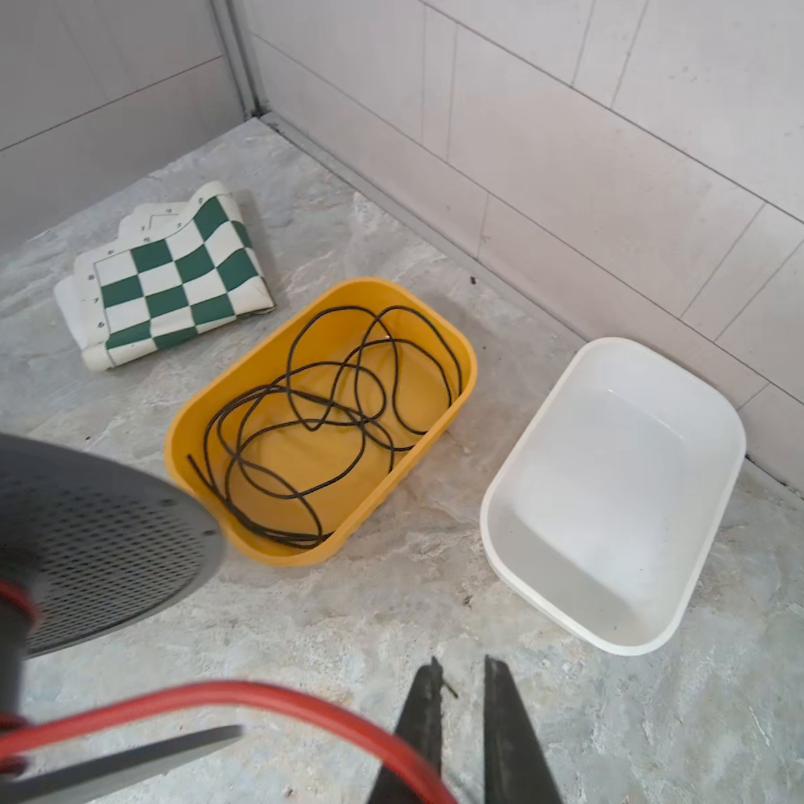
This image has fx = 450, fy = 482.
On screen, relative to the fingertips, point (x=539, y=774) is lower.
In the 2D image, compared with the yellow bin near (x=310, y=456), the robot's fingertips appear lower.
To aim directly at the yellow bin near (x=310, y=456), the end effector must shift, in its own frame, down.
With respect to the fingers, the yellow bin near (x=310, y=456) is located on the left.
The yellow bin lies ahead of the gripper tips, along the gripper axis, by 29.9 cm.
